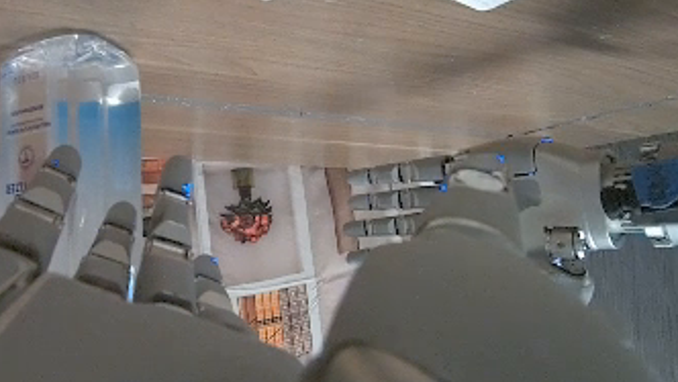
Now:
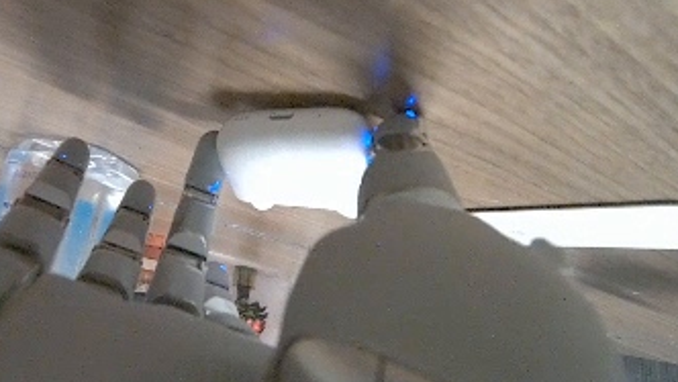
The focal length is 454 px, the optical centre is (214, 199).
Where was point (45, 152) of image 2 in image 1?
[36, 57]
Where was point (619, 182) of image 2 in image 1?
out of view
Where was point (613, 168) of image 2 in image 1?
out of view
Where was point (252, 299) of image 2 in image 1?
[254, 196]
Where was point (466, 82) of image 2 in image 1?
out of view
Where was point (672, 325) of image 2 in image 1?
[638, 75]
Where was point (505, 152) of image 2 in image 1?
out of view
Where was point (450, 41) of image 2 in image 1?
out of view
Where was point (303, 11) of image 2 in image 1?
out of view
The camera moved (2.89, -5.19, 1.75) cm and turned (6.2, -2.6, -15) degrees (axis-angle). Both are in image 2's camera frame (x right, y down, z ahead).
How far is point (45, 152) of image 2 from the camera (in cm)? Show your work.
In image 1: (36, 57)
Lens distortion: small, but non-square pixels can throw off triangulation
Depth ≈ 28.8 cm
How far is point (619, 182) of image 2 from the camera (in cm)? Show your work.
In image 1: out of view, so can't triangulate
Depth ≈ 15.5 cm
